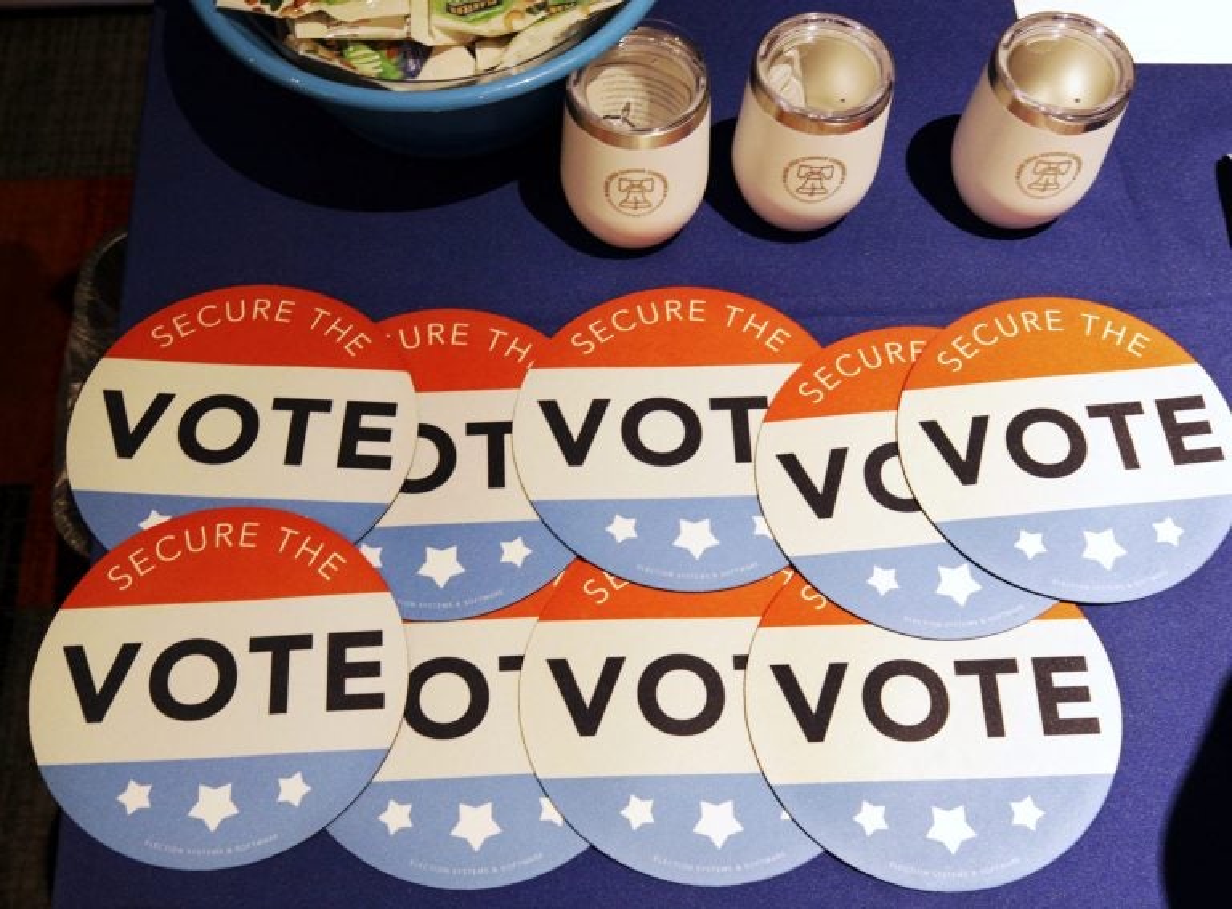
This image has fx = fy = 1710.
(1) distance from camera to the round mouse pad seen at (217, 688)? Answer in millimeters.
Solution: 874 mm
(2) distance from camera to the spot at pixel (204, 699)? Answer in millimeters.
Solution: 872 mm
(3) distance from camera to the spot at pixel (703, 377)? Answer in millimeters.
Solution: 945 mm
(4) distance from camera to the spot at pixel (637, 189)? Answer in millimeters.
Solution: 917 mm
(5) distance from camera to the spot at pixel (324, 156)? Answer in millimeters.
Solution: 1015 mm
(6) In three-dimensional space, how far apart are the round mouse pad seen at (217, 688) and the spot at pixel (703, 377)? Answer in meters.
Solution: 0.308 m
